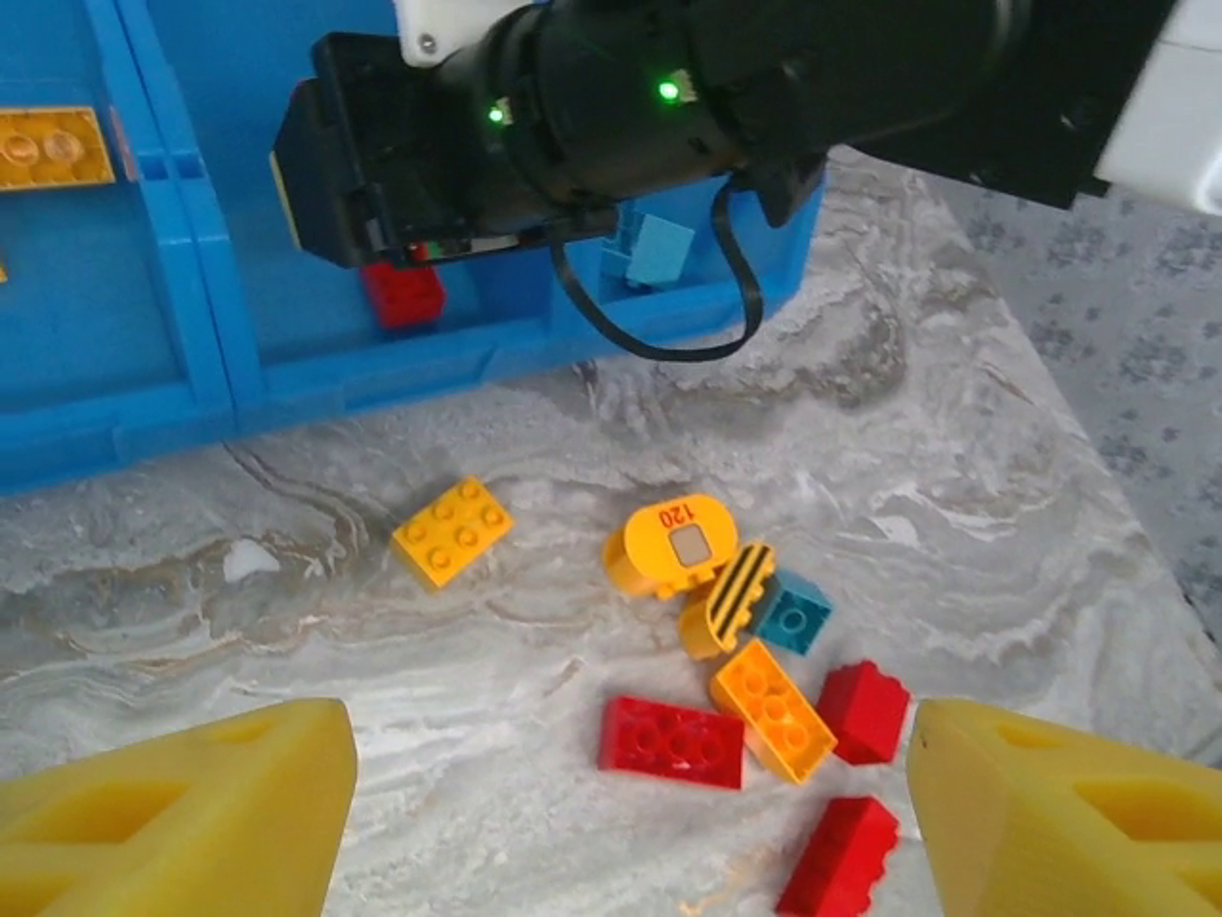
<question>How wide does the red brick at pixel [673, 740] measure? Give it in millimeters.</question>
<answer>32</answer>
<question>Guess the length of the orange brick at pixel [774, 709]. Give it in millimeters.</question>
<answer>65</answer>
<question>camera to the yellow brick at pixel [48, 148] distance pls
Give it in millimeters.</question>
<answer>327</answer>
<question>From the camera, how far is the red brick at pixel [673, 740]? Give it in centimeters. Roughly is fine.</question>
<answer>34</answer>
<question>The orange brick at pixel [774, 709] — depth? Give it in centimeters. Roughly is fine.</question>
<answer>37</answer>
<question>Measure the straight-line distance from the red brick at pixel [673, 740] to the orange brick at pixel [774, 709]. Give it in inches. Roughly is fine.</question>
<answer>2</answer>
